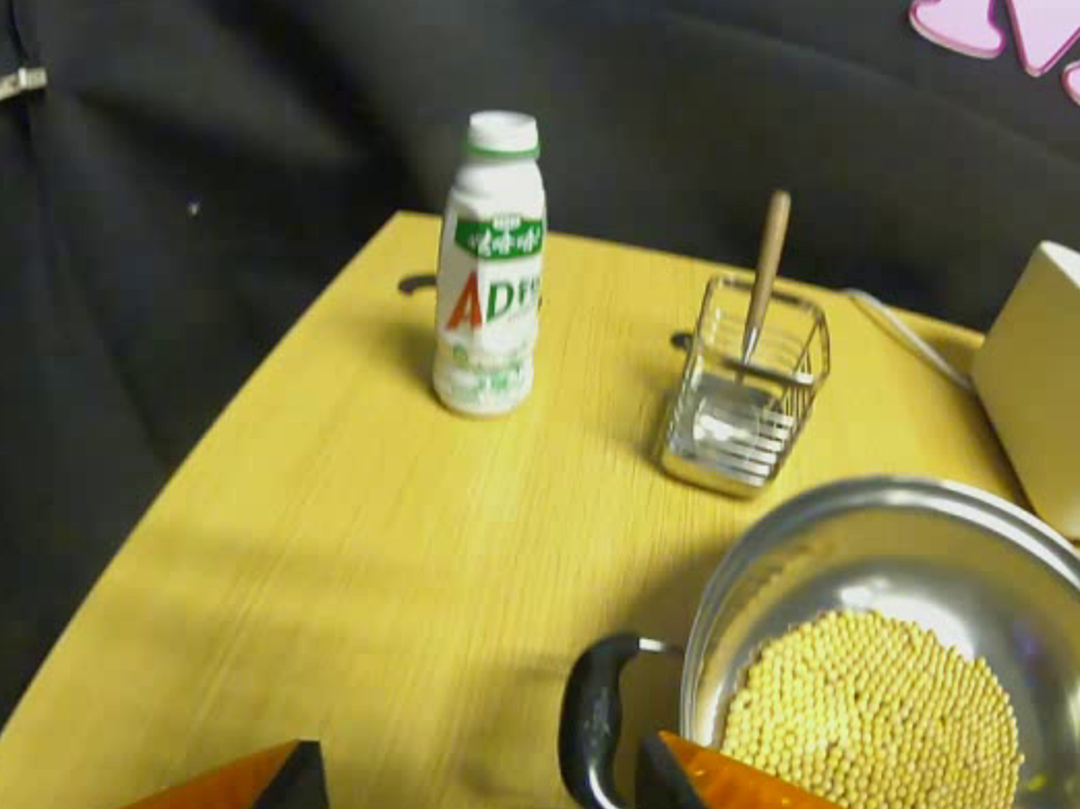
Looking at this photo, what's the depth of the yellow table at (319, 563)? Give it in cm.
Approx. 32.2 cm.
Looking at this photo, what's the depth of the shiny pot? Give it in cm.
Approx. 28.1 cm.
Looking at this photo, what's the depth of the milk bottle? Give it in cm.
Approx. 33.5 cm.
Is the milk bottle's width under 3 cm? Answer yes or no.
No.
If I drew a straight line from the shiny pot at (919, 669) to the yellow table, how long would it be? Give it in cm.
Approx. 31.7 cm.
